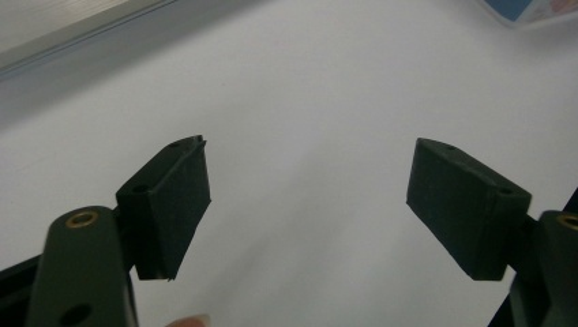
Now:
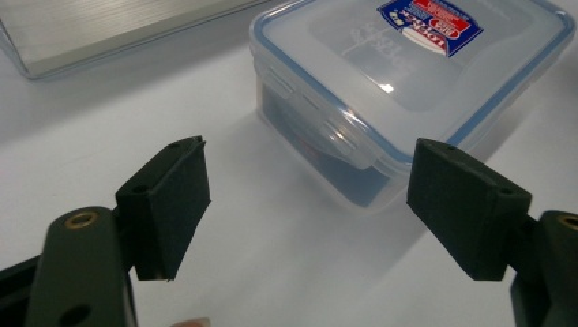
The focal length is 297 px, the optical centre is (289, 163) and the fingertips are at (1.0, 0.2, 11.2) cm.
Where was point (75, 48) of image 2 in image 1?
[22, 43]
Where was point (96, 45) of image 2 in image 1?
[47, 38]
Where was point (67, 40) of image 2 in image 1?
[12, 35]
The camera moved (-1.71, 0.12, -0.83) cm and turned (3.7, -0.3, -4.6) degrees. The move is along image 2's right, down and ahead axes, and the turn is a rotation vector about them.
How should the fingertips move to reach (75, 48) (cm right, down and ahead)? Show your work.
Match in image 1: (22, 43)
Lens distortion: small
Corrected for the turn = (22, 43) rotated by (-3.7, 0.3, 4.6) degrees = (41, 45)
Shift in x = 41 − 75 = -34 px
Pixels from centre = 41 − 289 = -248 px
Depth = (focal length × move right − pixels from centre × move ahead) / shift = (297 × (-1.71) − (-248) × (-0.83)) / (-34) = (-507.87 − 205.84) / (-34) = -713.71 / (-34) = 21.0 cm
Right of the camera ≈ -15.3 cm
Down from the camera ≈ -8.3 cm
From the fingertips = (right, down, depth) − fingertips = (-15.3, -8.3, 21.0) − (1.0, 0.2, 11.2) = (-16.3, -8.5, 9.8) cm
If I closed now, would that point be between the fingertips? no
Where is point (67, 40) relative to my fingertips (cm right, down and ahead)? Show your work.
Match in image 1: (12, 35)
Lens distortion: small
Corrected for the turn = (12, 35) rotated by (-3.7, 0.3, 4.6) degrees = (32, 37)
Shift in x = 32 − 67 = -35 px
Pixels from centre = 32 − 289 = -257 px
Depth = (focal length × move right − pixels from centre × move ahead) / shift = (297 × (-1.71) − (-257) × (-0.83)) / (-35) = (-507.87 − 213.31) / (-35) = -721.18 / (-35) = 20.6 cm
Right of the camera ≈ -15.6 cm
Down from the camera ≈ -8.7 cm
From the fingertips = (right, down, depth) − fingertips = (-15.6, -8.7, 20.6) − (1.0, 0.2, 11.2) = (-16.6, -8.9, 9.4) cm
If I closed now, would that point be between the fingertips? no
